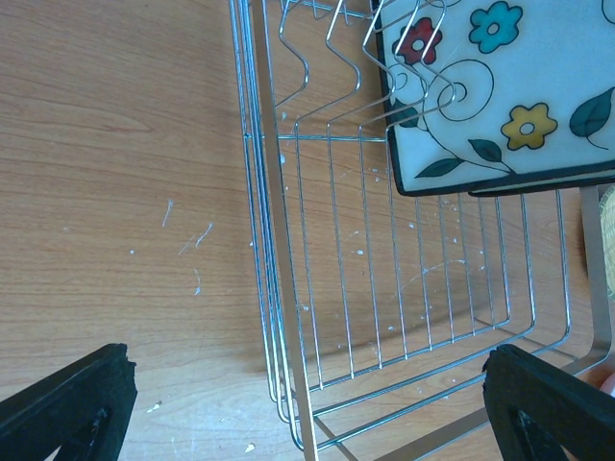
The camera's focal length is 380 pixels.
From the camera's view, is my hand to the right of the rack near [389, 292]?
no

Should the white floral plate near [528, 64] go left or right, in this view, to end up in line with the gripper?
left

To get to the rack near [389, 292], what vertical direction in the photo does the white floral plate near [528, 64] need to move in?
down

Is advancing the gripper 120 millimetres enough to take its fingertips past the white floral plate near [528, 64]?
no

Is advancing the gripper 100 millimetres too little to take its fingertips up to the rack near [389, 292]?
yes

